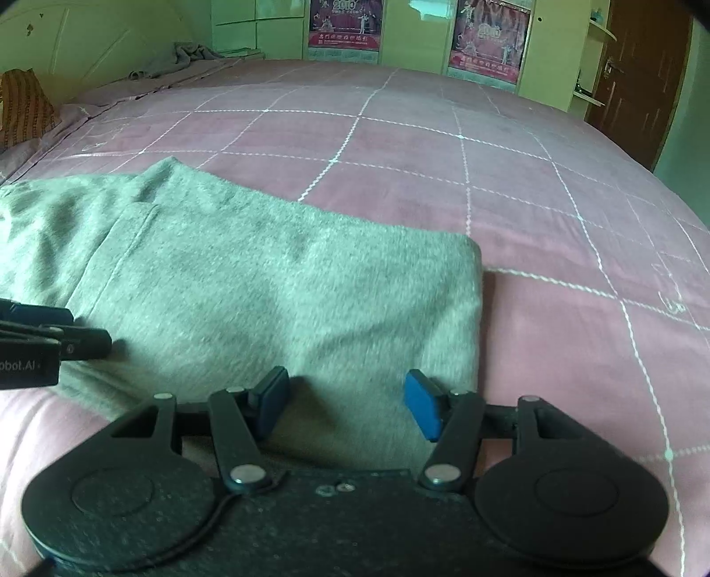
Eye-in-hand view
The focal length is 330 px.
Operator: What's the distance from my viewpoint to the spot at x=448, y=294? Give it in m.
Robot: 0.199 m
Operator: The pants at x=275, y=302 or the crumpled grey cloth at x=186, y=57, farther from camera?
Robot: the crumpled grey cloth
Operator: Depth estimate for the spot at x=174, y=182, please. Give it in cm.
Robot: 27.4 cm
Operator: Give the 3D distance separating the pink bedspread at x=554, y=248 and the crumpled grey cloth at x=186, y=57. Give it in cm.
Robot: 139.0 cm
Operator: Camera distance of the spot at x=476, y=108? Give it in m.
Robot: 0.606 m
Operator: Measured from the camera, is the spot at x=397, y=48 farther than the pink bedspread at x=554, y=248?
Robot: yes
